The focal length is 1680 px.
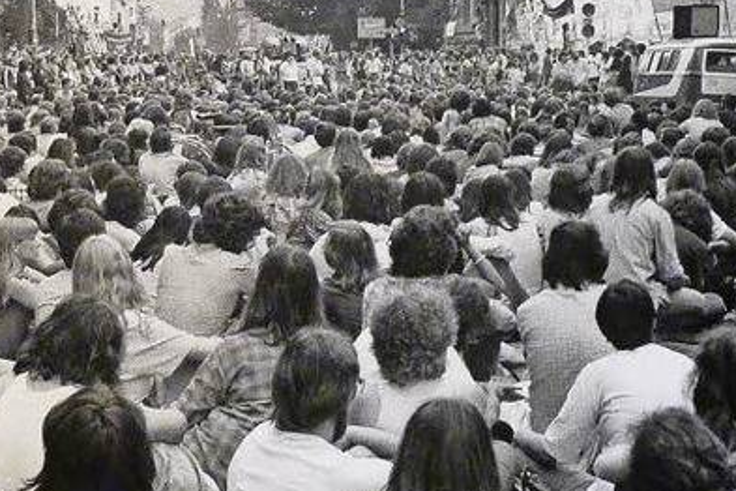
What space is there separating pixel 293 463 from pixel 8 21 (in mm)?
15627

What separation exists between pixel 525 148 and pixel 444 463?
878 cm

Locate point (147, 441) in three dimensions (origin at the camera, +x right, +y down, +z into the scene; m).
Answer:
(-0.46, 0.41, 3.58)

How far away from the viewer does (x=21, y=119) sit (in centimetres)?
1500

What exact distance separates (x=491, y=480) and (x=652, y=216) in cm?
443

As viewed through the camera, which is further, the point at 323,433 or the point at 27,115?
the point at 27,115

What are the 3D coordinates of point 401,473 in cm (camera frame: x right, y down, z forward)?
(7, 48, 359)

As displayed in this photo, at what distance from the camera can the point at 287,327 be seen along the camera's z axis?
5.38 m

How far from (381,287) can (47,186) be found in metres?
3.05

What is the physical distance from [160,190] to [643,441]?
306 inches

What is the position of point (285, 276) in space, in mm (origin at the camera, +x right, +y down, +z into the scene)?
(-259, 97, 5361)

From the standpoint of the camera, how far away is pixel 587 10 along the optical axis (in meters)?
20.9

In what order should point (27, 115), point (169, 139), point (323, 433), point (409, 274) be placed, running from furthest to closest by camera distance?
point (27, 115)
point (169, 139)
point (409, 274)
point (323, 433)

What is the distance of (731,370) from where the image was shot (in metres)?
4.33

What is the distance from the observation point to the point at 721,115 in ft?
47.0

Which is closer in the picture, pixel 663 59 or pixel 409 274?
pixel 409 274

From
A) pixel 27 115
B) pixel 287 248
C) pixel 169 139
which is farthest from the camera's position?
pixel 27 115

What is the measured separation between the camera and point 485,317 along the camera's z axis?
610 centimetres

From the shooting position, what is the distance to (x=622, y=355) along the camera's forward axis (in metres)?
4.96

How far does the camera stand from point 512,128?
46.5 ft

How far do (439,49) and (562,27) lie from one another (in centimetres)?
151

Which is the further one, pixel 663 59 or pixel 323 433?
pixel 663 59

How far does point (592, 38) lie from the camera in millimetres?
21560
